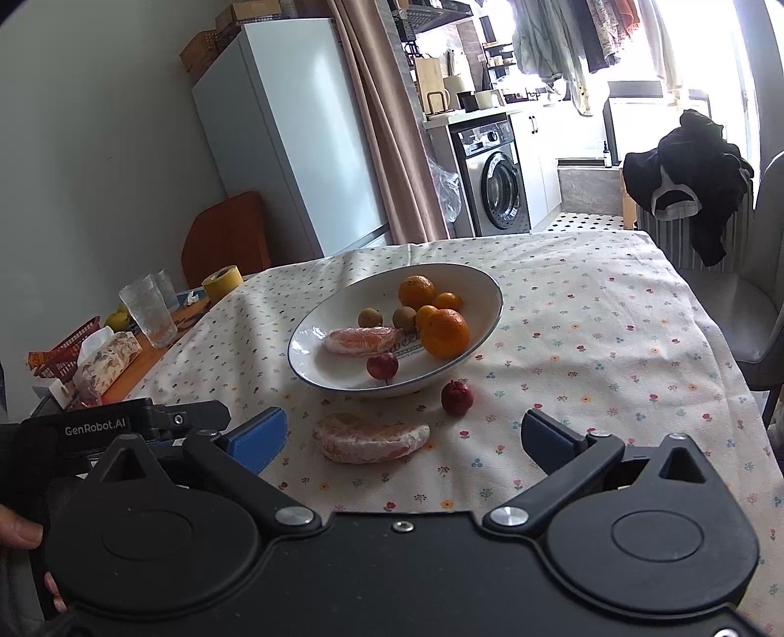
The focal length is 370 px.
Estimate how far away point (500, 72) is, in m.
2.201
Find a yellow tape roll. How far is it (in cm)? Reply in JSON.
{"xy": [227, 280], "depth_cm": 62.8}
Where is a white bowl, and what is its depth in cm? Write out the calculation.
Pixel: (325, 370)
Edge pixels: (290, 364), (502, 301)
Span in pixels = sqrt((502 - 290)^2 + (364 - 301)^2) = 221 px
Actual span ≈ 19.4 cm
Depth = focal length * actual span / span in pixels = 370 * 19.4 / 221 = 32.5 cm
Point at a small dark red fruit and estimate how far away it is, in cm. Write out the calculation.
Pixel: (455, 394)
Edge pixels: (443, 388), (470, 408)
Span in pixels = sqrt((470 - 443)^2 + (408 - 388)^2) = 34 px
Actual span ≈ 2.4 cm
Depth = focal length * actual span / span in pixels = 370 * 2.4 / 34 = 26.1 cm
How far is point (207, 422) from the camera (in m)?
0.181
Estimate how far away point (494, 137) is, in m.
1.747
